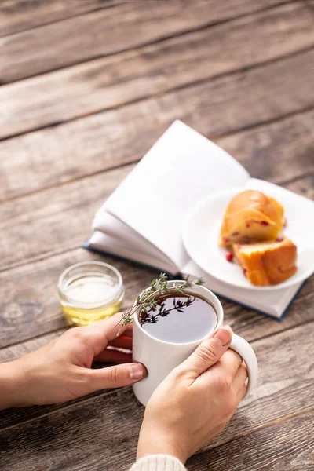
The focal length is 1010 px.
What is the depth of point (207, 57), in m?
1.445
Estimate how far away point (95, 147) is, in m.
1.298
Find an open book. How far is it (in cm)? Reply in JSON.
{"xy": [168, 207], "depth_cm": 115.0}
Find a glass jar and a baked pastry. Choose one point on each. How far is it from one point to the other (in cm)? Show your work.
Glass jar: at (90, 292), depth: about 105.8 cm
Baked pastry: at (251, 219), depth: about 108.0 cm
Gap in the image plane: about 18.8 cm
Depth gap = 108.0 - 105.8 = 2.2 cm
Straight-line distance = sqrt(gap in the image plane^2 + depth gap^2) = sqrt(18.8^2 + 2.2^2) = 18.9 cm
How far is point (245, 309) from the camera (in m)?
1.072
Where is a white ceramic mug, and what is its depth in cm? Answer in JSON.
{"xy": [180, 352], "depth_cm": 89.3}
